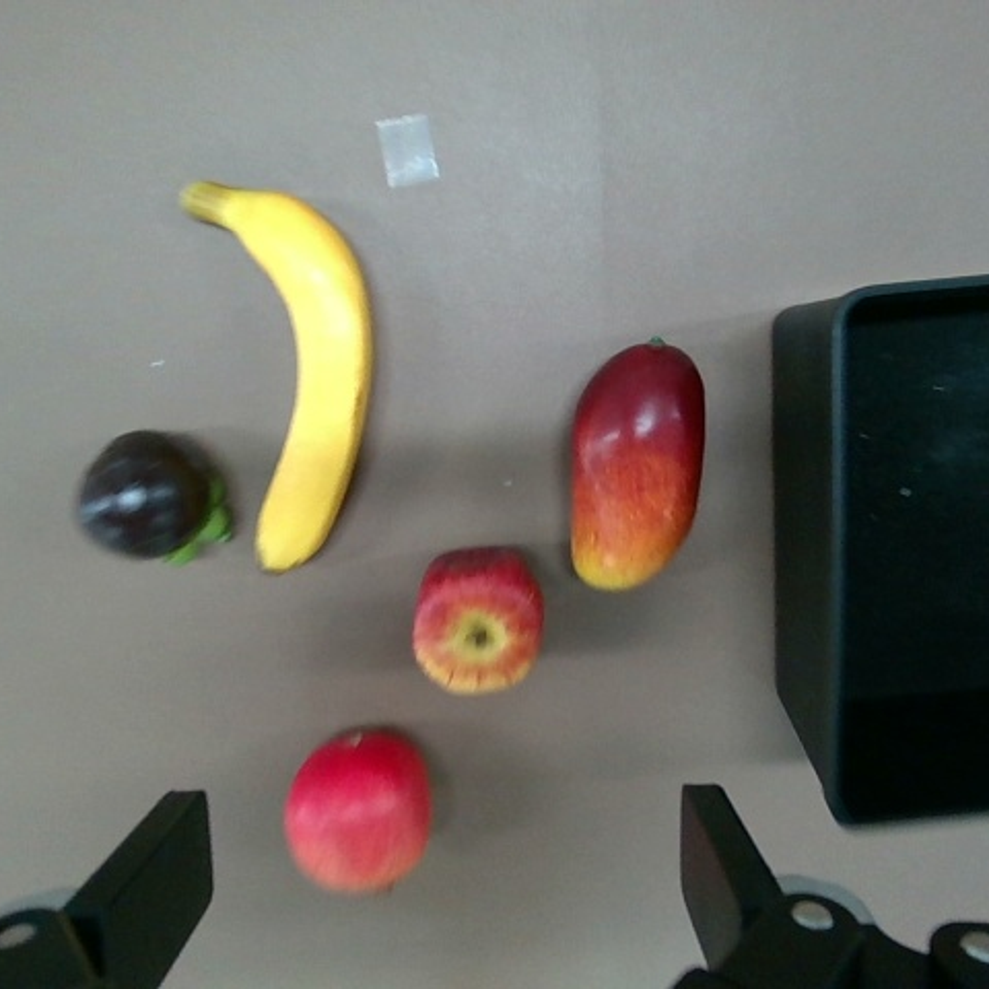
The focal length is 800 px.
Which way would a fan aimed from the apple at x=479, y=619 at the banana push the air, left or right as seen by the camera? left
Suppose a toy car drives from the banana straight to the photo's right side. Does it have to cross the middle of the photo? yes
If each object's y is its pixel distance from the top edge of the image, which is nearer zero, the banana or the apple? the banana
